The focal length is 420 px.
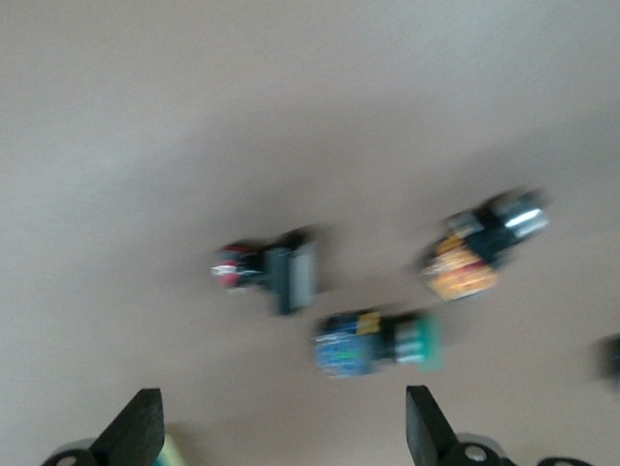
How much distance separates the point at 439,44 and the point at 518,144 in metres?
0.074

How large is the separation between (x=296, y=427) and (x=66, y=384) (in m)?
0.206

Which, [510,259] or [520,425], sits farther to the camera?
[520,425]

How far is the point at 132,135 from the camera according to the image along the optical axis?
27.4cm

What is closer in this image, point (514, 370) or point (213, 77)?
point (213, 77)

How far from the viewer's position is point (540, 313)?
0.277 meters

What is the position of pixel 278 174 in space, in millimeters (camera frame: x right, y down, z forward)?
(-20, -38, 269)

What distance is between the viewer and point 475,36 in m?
0.228

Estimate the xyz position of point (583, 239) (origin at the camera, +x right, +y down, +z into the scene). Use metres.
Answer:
(0.171, 0.004, 0.257)

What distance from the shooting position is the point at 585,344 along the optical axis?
28.0cm

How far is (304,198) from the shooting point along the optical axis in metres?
0.273

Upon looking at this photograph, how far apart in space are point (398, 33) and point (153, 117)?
159 millimetres

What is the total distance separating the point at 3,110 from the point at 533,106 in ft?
1.109

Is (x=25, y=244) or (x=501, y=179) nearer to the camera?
(x=501, y=179)

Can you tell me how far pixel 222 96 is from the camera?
0.846 ft

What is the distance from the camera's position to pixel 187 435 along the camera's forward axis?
0.361 m

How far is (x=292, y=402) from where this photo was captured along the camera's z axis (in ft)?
1.090

